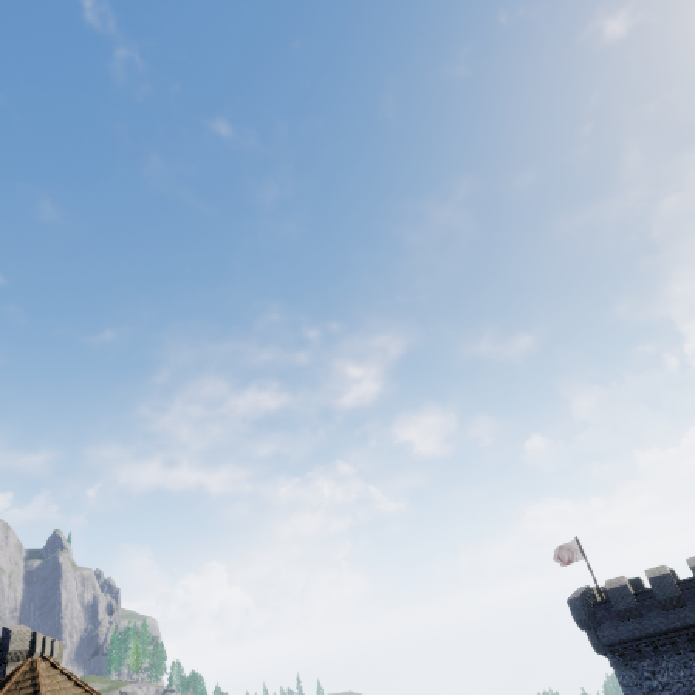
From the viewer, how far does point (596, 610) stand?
3310 centimetres

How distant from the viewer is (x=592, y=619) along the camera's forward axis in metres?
32.9

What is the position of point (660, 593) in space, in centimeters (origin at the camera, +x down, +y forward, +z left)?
(1477, 3131, -1900)

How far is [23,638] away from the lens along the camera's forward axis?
35.4m

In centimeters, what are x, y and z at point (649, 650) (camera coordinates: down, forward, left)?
(1821, 3154, -1831)

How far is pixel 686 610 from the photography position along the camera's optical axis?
3082 centimetres

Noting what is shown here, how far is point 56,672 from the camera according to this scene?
16.3m

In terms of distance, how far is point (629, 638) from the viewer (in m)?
31.8

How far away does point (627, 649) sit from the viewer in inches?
1265

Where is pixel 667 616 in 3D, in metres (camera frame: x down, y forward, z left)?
(16.06, 31.19, -19.33)

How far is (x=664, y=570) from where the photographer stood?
31891mm

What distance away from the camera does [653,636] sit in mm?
31356
